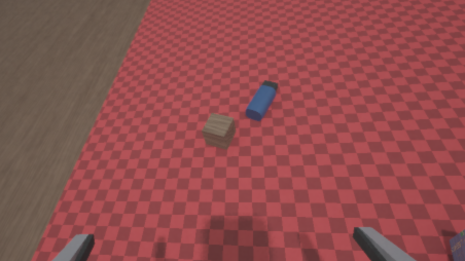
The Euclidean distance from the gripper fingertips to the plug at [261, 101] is 0.218 meters.
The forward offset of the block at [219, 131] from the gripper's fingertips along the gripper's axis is 0.175 meters.
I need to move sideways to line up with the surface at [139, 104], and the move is 0.092 meters left.
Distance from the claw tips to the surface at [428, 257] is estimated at 0.189 meters.
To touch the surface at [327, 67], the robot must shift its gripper 0.159 meters right, 0.042 meters up and 0.259 meters forward.
